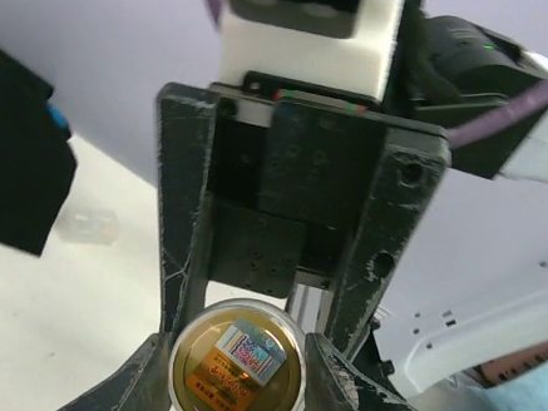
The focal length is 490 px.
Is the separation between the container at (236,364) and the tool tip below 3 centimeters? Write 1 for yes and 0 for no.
1
